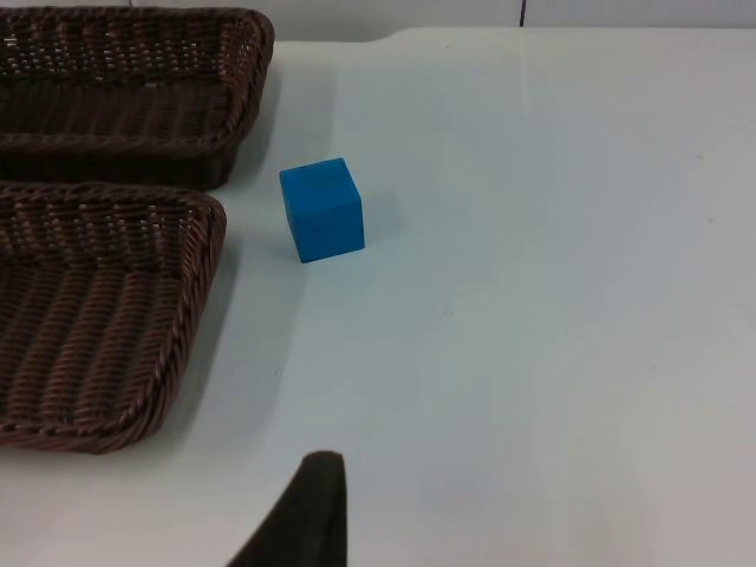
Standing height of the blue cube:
5 centimeters
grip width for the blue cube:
5 centimeters
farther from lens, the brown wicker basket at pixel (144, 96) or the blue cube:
the brown wicker basket
